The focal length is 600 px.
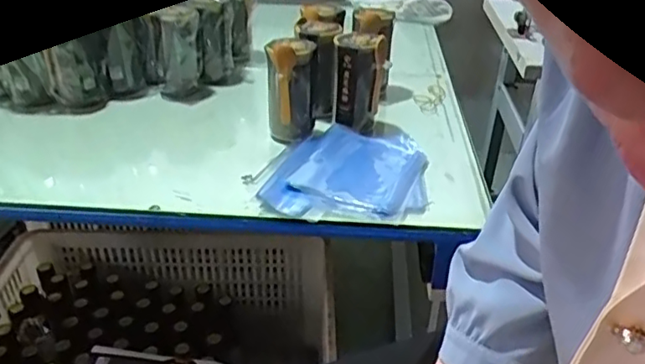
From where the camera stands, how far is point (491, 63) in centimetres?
165.9

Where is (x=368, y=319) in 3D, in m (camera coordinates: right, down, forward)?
(0.099, 0.297, 1.290)

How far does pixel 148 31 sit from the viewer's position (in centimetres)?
93.1

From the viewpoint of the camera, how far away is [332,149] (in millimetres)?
790

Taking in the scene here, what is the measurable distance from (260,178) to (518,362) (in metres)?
0.370

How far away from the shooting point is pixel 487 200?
71.8 centimetres

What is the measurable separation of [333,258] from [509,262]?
0.628 metres

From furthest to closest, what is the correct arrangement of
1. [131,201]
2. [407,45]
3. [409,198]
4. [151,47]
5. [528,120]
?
1. [407,45]
2. [131,201]
3. [151,47]
4. [528,120]
5. [409,198]

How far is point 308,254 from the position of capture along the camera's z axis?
3.849 feet

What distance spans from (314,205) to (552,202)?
1.128 ft

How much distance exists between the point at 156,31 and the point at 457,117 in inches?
19.06

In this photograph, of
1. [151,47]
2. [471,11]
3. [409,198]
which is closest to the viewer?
[409,198]

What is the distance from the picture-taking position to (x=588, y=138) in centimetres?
35.3

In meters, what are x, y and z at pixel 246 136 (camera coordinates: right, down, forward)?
(-0.136, -0.082, 1.069)

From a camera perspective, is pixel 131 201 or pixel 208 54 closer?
pixel 208 54

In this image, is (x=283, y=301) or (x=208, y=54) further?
(x=283, y=301)

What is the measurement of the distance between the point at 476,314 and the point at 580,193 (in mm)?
158

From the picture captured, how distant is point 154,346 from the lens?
0.984 m

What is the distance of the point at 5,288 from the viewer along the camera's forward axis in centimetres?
107.9

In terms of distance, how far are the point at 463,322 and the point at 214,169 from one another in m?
0.631

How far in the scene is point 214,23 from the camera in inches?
37.78

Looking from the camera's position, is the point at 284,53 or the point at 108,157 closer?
the point at 284,53

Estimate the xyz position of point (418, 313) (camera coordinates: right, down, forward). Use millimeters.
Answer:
(208, 284, 1294)
